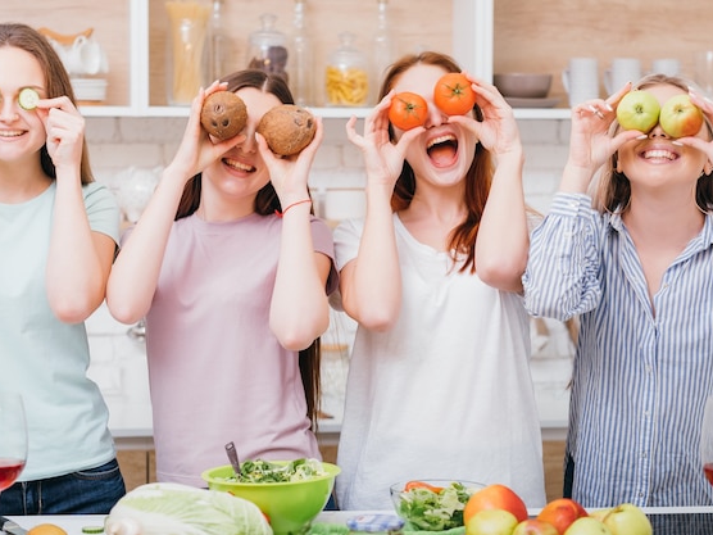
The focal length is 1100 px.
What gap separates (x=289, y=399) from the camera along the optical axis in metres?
2.11

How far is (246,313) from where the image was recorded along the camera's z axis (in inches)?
82.1

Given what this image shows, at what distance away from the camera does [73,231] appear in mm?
2045

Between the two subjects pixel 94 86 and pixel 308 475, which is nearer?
pixel 308 475

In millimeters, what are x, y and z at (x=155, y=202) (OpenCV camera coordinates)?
(-386, -126, 2109)

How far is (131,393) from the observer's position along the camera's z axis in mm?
3614

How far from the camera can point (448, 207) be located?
229 cm

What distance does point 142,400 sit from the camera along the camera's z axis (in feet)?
11.6

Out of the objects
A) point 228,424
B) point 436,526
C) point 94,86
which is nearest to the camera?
point 436,526

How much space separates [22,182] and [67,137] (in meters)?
0.16

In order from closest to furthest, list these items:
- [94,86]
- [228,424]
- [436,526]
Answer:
[436,526]
[228,424]
[94,86]

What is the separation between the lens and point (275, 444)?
2040mm

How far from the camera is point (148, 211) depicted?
2103 millimetres

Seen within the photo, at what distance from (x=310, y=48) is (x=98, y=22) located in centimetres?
72

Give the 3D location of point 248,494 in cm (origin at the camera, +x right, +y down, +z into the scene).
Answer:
(-16, 34, 164)

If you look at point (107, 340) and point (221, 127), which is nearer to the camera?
point (221, 127)

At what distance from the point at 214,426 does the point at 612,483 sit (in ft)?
2.59

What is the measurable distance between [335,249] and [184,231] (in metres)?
0.32

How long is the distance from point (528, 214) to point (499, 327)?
12.5 inches

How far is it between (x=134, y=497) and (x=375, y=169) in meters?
0.95

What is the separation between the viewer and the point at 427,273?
2.19 m

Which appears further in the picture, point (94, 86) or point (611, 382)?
point (94, 86)

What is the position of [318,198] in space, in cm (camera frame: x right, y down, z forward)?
(-13, -24, 372)
